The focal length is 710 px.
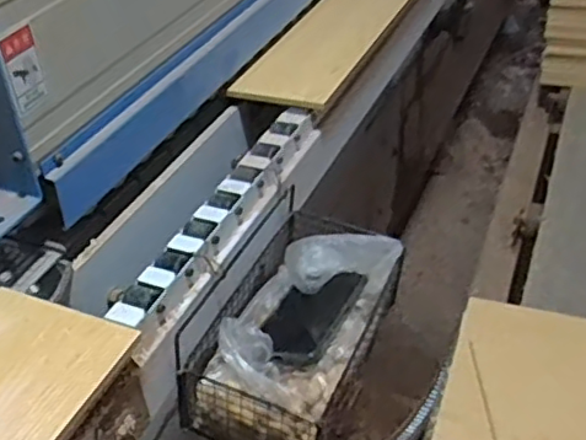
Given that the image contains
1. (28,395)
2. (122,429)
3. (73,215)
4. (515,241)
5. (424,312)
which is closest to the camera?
(28,395)

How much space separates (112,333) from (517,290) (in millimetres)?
586

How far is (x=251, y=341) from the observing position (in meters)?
0.64

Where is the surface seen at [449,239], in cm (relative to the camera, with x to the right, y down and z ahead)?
(46.6, 6.0, 220.8)

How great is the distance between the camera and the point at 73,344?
511 mm

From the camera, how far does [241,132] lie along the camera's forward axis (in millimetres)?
890

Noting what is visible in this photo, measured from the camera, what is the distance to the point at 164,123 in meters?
0.75

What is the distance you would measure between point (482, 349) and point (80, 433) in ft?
1.41

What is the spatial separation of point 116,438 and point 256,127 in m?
0.47

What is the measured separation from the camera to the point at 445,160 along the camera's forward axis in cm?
241.5

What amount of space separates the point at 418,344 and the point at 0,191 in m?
1.41

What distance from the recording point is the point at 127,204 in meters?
0.70

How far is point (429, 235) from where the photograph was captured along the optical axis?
7.299 ft

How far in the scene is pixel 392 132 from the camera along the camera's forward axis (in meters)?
1.71

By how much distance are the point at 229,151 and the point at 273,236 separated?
0.17 metres

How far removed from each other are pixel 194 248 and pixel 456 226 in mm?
1806

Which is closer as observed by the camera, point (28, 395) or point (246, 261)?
point (28, 395)

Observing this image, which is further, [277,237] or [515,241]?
[515,241]

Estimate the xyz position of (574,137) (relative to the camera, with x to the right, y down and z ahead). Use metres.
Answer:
(0.441, -0.130, 1.182)

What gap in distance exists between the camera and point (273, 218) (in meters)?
0.76

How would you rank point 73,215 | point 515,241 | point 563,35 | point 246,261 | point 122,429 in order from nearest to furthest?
point 122,429
point 73,215
point 246,261
point 515,241
point 563,35

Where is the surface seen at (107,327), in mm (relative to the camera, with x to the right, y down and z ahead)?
(-142, 82, 525)

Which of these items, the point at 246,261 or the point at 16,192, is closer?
the point at 16,192
